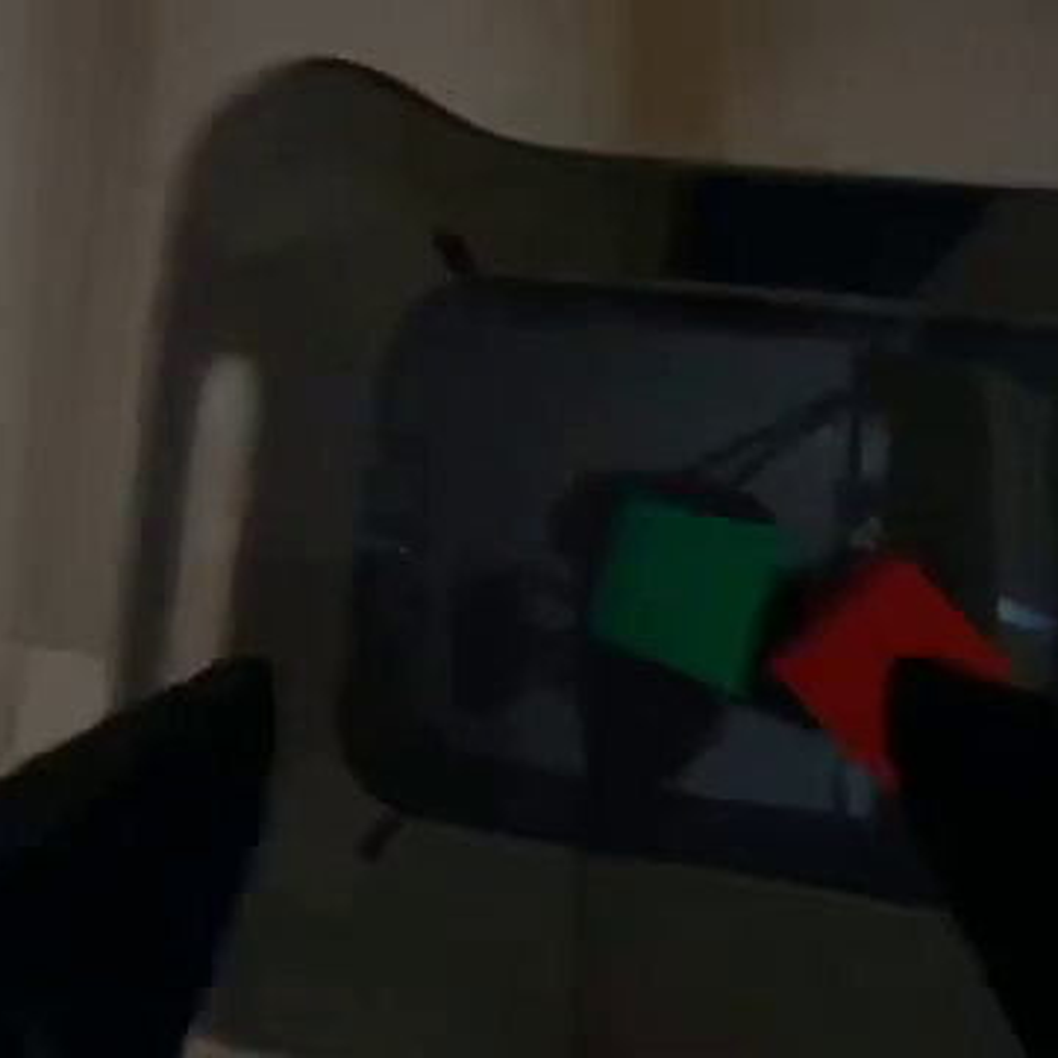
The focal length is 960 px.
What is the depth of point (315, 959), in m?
0.15
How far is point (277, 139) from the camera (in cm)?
13.7
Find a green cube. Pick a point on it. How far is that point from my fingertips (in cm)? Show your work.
Where the fingertips would meet: at (588, 704), depth ≈ 11.0 cm
Green cube: at (692, 562), depth ≈ 18.0 cm
Forward = object depth - fingertip depth = 18.0 - 11.0 = 7.0 cm
Right of the fingertips ≈ 2.6 cm
Down from the fingertips ≈ -1.4 cm
Straight-line distance = √(forward² + right² + down²) = √(7.0² + 2.6² + (-1.4)²) = 7.6 cm
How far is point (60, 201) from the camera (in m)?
0.22
